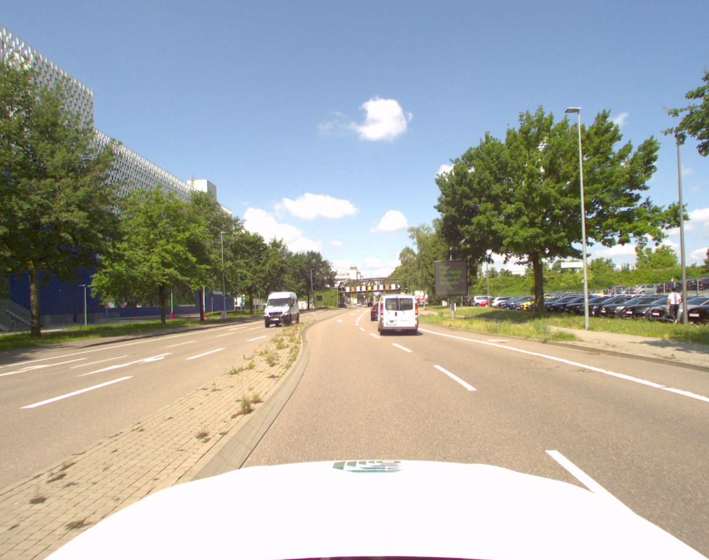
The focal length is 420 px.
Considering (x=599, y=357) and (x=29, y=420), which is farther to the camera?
(x=599, y=357)

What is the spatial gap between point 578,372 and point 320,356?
6739 mm

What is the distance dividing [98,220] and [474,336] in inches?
975

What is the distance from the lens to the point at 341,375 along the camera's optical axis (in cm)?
889

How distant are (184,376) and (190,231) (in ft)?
113

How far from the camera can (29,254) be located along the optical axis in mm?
25497

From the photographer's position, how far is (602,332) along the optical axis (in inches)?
684

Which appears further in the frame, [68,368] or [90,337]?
[90,337]

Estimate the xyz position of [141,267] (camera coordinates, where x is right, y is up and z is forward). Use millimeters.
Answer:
(-19383, 1083, 38538)

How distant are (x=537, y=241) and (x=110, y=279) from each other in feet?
112

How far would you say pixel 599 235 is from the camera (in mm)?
24949

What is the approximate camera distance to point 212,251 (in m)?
48.5

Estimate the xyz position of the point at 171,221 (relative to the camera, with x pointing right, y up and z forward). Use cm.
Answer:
(-1935, 608, 4506)

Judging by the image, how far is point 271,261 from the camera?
6771 cm

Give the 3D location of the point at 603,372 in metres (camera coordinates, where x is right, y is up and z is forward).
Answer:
(5.32, -1.96, 8.78)

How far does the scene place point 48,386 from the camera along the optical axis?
968 cm

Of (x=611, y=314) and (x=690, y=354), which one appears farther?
(x=611, y=314)

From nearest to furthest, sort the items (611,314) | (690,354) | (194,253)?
(690,354), (611,314), (194,253)

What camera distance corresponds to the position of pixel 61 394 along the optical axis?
8.47 m

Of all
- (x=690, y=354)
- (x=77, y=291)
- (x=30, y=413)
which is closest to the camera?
(x=30, y=413)

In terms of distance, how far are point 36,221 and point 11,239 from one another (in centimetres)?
346

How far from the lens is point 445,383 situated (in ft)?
25.5

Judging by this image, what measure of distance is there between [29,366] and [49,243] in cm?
1849
